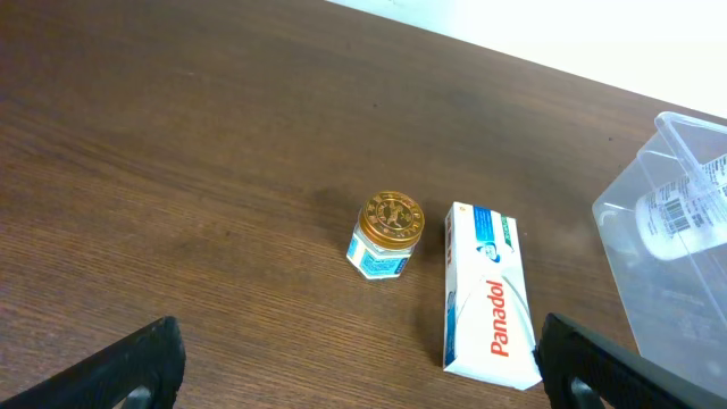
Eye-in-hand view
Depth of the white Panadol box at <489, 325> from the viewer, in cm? Around 22 cm.
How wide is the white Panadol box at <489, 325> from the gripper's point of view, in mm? Around 50 mm.
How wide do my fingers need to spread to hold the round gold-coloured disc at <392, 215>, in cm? Around 4 cm.
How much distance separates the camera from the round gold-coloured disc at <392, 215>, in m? Around 0.22 m.
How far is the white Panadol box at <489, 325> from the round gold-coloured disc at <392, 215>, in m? Around 0.09 m.
